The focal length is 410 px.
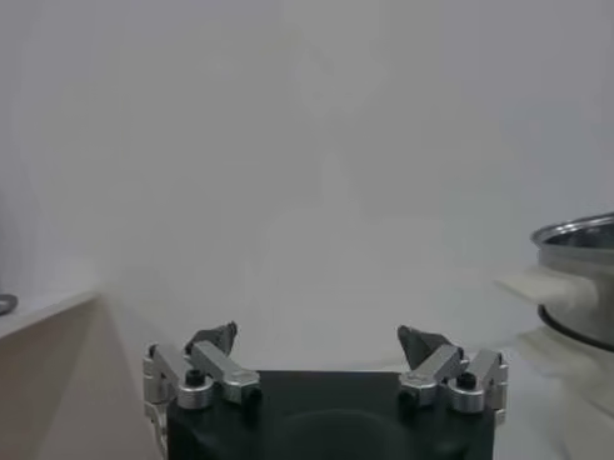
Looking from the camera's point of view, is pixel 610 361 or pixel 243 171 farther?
pixel 243 171

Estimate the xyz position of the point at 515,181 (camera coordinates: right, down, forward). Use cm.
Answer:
(33.2, -7.6, 65.9)

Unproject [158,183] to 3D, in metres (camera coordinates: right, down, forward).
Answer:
(-0.250, -0.079, 0.690)

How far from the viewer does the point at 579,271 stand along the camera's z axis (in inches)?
12.42

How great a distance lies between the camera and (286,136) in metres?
0.67

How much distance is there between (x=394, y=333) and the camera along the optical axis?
2.256 ft

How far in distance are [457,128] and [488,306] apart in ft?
0.97

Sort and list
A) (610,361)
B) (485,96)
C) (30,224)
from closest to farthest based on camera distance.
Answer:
(610,361)
(485,96)
(30,224)

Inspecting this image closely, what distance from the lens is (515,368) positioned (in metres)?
0.61

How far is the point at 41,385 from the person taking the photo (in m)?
0.74

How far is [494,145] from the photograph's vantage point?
2.156ft

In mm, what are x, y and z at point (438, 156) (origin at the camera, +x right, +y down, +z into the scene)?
(209, -116, 662)

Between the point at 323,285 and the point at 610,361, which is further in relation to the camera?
the point at 323,285

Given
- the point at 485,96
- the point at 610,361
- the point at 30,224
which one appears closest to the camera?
the point at 610,361

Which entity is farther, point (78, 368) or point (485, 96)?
point (78, 368)

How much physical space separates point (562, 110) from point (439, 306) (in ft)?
1.20

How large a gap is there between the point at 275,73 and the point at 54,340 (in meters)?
0.61

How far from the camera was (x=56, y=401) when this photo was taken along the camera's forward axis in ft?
2.44

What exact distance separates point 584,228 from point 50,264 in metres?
0.80

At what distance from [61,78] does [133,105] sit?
0.13 meters

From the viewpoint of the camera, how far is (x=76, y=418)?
2.441 ft

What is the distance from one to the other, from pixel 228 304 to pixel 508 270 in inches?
18.35

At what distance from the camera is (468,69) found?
0.65m
